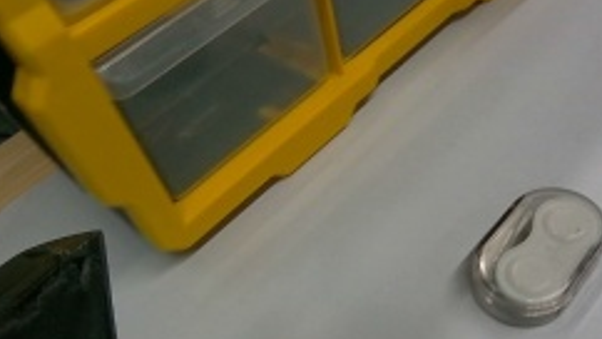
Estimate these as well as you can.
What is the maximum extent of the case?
Somewhere around 6.3 cm.
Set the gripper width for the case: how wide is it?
I'd estimate 3.9 cm.
